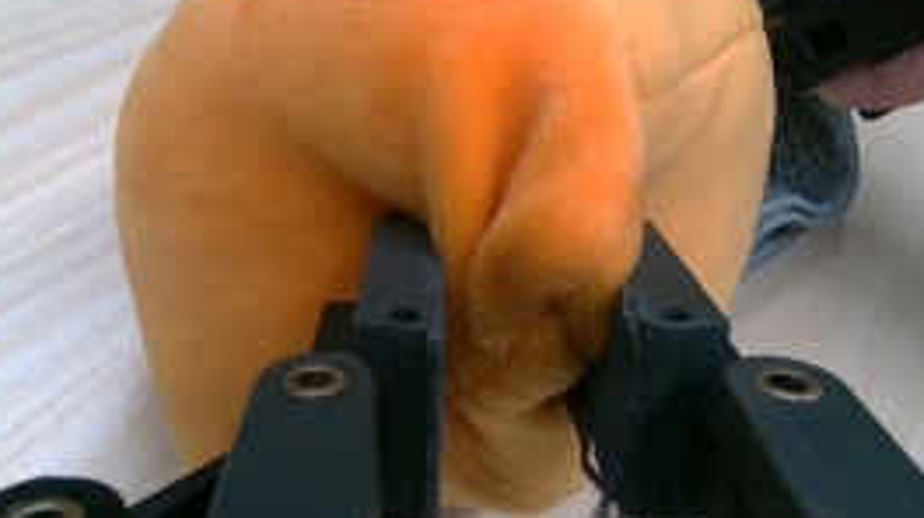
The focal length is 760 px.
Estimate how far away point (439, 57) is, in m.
0.08
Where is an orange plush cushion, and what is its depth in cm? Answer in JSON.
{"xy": [453, 124], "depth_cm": 8.3}
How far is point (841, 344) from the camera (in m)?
0.23
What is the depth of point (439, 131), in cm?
8.4
